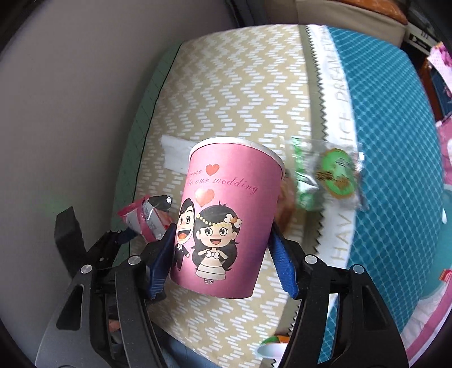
### The pink paper cup — how wide is it in reality (inches)?
2.1 inches or so.

